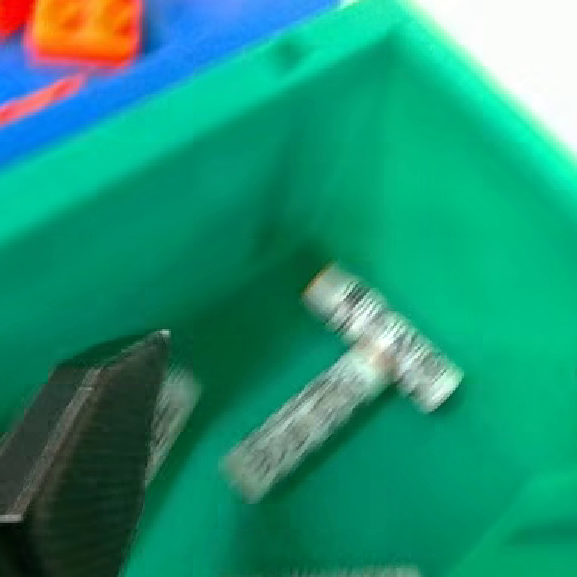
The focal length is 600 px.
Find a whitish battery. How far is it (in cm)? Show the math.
Location: (271, 453)
Edges: (235, 484), (380, 356)
Size in pixels = √((380 − 235)² + (484 − 356)²) = 193 px
Real size ≈ 5.5 cm
Depth = focal length × real size ÷ size in pixels = 600 × 5.5 ÷ 193 = 17.1 cm
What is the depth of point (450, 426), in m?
0.181
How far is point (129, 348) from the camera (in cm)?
8.5
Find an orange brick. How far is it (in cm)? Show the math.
Location: (86, 20)
Edges: (36, 9), (141, 22)
Size in pixels = √((141 − 36)² + (22 − 9)²) = 106 px
Real size ≈ 3.3 cm
Depth = focal length × real size ÷ size in pixels = 600 × 3.3 ÷ 106 = 18.7 cm
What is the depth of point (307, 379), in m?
0.177
